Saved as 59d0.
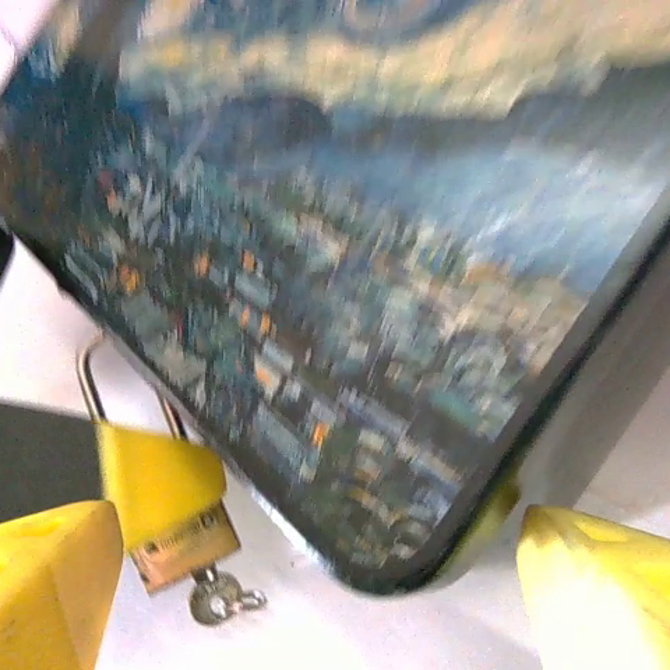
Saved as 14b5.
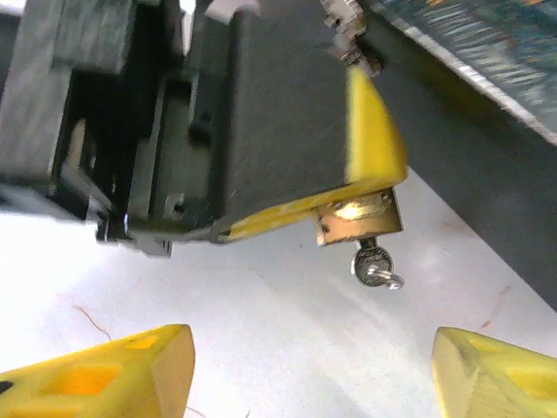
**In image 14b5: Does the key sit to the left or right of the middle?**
right

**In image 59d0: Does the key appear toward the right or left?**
left

